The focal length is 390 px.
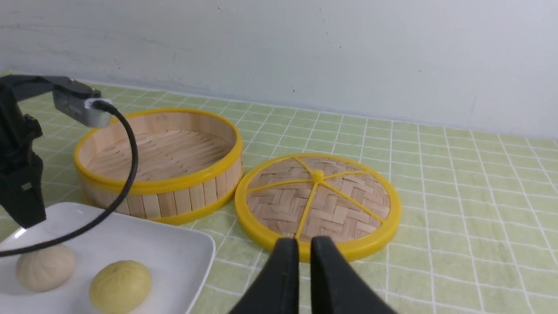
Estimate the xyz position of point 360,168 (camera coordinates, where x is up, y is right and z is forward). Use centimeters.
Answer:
(-0.7, 11.0, 59.5)

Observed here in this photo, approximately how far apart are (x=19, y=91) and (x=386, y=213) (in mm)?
421

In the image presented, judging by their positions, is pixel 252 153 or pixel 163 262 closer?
pixel 163 262

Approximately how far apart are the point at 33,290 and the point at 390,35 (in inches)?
25.83

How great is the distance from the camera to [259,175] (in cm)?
58.1

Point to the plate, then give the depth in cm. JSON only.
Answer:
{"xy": [175, 244], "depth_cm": 46.9}

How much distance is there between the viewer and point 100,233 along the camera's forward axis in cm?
48.6

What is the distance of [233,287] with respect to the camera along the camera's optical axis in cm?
43.1

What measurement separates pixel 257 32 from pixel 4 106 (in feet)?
1.709

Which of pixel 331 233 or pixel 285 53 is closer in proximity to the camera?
pixel 331 233

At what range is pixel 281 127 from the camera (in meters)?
0.768

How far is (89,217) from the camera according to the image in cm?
49.9

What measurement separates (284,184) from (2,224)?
367 mm

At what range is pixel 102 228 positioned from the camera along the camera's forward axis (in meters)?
0.491

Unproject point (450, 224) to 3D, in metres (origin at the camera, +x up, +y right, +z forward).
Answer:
(-0.080, 0.218, 0.530)

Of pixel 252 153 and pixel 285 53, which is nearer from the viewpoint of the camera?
pixel 252 153

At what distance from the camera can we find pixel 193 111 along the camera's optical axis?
25.69 inches

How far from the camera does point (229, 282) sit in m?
0.436
